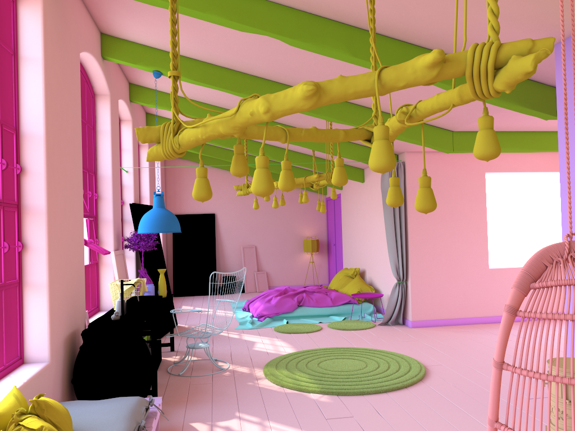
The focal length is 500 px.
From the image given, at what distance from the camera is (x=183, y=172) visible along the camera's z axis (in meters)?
13.7

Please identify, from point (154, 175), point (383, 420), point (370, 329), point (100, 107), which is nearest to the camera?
point (383, 420)

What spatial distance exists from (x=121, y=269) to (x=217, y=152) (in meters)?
5.91

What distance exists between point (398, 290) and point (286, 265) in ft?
19.3

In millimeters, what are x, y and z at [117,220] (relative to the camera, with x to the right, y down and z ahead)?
(-2294, -6, 6704)

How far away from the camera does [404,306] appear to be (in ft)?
28.0

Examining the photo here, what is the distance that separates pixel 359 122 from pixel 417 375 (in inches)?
125

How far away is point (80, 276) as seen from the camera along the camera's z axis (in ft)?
15.8

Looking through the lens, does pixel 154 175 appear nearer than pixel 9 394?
No

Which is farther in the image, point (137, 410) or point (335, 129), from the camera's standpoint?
point (137, 410)

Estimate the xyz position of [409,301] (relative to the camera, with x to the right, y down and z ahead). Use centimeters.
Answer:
(204, 135, 834)

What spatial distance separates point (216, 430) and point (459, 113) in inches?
172

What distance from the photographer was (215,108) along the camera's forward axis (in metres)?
8.19

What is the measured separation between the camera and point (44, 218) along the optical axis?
154 inches

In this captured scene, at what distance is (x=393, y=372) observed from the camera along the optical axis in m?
5.57

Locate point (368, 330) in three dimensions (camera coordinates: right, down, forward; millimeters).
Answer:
(1321, 1788, 8164)

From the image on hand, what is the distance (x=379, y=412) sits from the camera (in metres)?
4.54

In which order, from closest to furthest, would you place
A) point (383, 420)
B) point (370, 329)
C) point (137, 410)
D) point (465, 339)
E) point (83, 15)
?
point (137, 410) < point (383, 420) < point (83, 15) < point (465, 339) < point (370, 329)

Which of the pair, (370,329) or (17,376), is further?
(370,329)

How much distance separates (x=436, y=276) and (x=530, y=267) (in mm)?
6640

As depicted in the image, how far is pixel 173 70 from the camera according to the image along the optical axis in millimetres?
2597

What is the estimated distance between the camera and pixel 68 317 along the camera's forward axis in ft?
14.4

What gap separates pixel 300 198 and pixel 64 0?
16.3 feet
